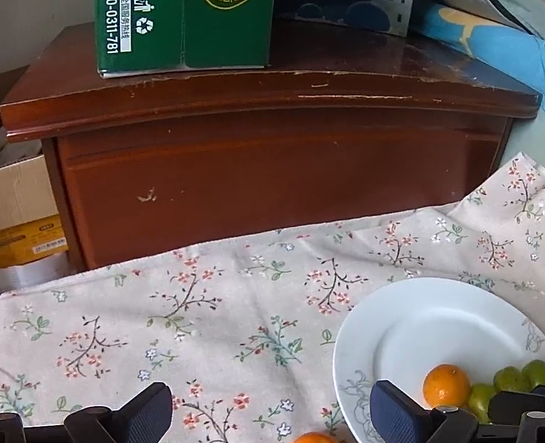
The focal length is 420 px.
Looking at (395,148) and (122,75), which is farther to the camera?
(395,148)

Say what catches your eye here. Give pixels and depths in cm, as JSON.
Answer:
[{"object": "plate", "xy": [428, 327], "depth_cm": 31.6}, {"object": "dark wooden nightstand", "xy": [271, 154], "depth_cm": 33.4}, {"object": "cardboard box", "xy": [9, 210], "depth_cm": 39.4}]

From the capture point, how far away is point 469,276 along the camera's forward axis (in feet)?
1.194

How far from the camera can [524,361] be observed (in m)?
0.287

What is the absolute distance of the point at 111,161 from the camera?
29.0cm

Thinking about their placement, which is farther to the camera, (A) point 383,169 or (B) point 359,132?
(A) point 383,169

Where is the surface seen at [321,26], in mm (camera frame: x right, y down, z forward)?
(61, -251, 490)

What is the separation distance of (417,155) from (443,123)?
0.042m

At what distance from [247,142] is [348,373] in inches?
7.30

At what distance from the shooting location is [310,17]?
0.506 metres

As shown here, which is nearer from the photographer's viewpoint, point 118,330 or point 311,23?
point 118,330

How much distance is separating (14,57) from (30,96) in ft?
1.446

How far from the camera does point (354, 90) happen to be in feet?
0.998

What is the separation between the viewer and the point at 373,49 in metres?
0.389

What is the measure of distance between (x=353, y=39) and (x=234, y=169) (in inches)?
8.69

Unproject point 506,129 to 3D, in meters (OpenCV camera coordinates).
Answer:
(0.260, -0.112, 0.411)

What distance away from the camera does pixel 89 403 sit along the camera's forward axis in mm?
244

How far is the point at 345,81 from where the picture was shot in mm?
297
